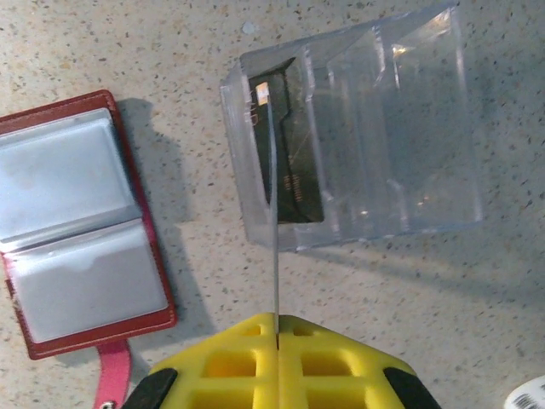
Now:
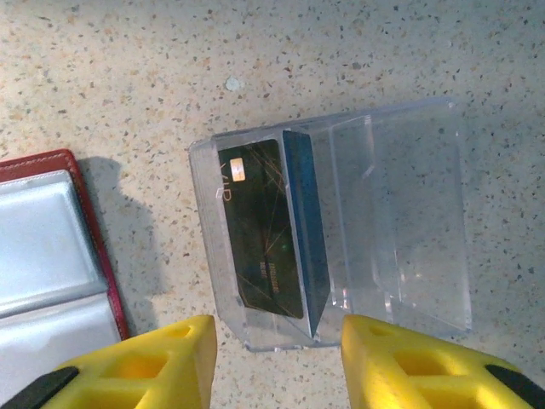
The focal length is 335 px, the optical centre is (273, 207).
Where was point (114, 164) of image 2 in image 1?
[146, 104]
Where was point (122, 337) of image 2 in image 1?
[156, 263]
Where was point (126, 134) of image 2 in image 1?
[156, 76]
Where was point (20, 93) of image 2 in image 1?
[67, 45]
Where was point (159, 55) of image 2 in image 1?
[184, 6]
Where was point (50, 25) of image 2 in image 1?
out of view
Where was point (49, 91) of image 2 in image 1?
[92, 42]
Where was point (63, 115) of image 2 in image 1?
[103, 62]
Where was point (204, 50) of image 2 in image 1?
[222, 0]
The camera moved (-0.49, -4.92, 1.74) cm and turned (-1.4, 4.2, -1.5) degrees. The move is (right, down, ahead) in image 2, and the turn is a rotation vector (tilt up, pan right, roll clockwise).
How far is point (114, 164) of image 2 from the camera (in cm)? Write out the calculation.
Match in image 1: (146, 104)
Lens distortion: small
Corrected for the turn = (146, 104) rotated by (1.4, -4.2, 1.5) degrees = (119, 88)
Shift in y = 88 - 164 = -76 px
Pixels from centre = 88 - 207 = -119 px
Depth = (focal length * move down - pixels from centre * move ahead) / shift = (335 * (-4.92) - (-119) * 1.74) / (-76) = (-1648.2 - (-207.06)) / (-76) = -1441.14 / (-76) = 19.0 cm
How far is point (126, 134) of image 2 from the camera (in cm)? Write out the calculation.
Match in image 1: (156, 76)
Lens distortion: small
Corrected for the turn = (156, 76) rotated by (1.4, -4.2, 1.5) degrees = (130, 59)
Shift in y = 59 - 134 = -75 px
Pixels from centre = 59 - 207 = -148 px
Depth = (focal length * move down - pixels from centre * move ahead) / shift = (335 * (-4.92) - (-148) * 1.74) / (-75) = (-1648.2 - (-257.52)) / (-75) = -1390.68 / (-75) = 18.5 cm
